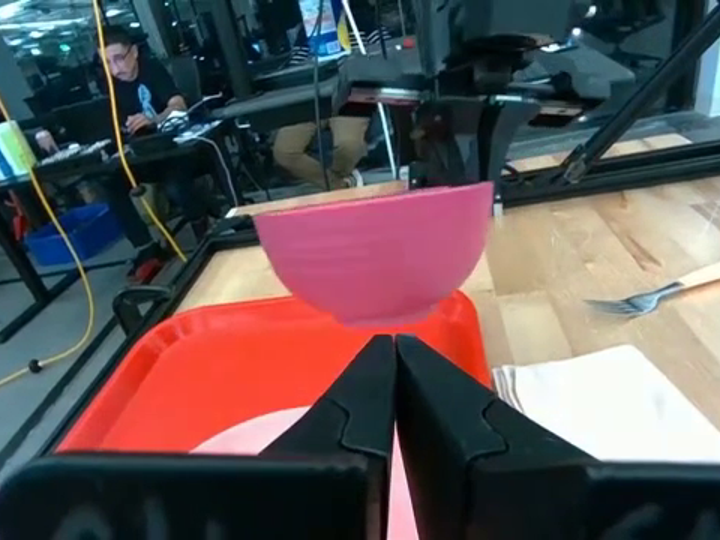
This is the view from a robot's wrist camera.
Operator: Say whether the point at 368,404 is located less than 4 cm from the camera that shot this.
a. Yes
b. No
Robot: b. No
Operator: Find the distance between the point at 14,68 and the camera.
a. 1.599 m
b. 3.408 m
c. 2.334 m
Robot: b. 3.408 m
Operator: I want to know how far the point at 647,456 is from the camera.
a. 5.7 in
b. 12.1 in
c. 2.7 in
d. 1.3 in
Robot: b. 12.1 in
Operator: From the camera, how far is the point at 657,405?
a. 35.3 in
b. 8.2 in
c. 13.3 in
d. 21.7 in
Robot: c. 13.3 in
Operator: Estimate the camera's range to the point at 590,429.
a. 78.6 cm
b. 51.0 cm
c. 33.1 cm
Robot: c. 33.1 cm
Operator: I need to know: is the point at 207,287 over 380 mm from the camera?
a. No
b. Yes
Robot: b. Yes
